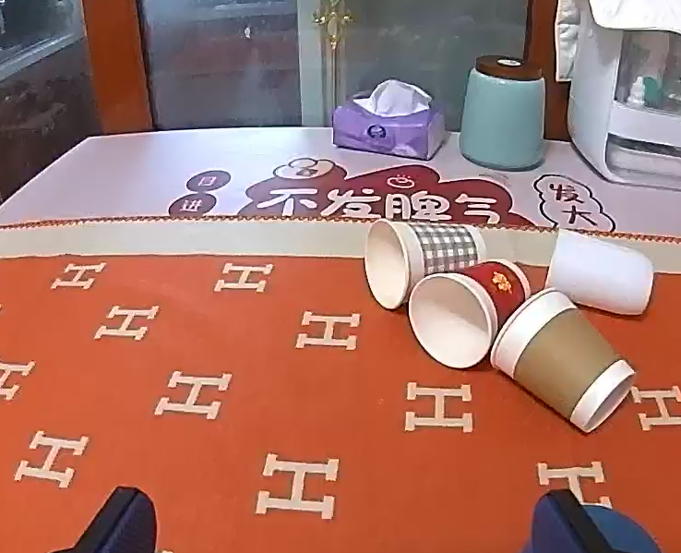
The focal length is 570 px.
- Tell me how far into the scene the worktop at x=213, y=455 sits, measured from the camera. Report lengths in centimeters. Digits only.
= 35.5
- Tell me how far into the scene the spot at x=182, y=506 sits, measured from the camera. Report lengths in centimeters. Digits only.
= 32.0
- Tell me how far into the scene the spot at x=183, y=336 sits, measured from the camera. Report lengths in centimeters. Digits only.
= 45.4
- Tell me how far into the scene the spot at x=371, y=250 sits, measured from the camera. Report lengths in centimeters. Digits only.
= 49.7
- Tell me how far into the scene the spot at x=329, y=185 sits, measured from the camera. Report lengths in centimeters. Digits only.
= 68.9
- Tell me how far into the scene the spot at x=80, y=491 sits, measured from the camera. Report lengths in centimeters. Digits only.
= 32.5
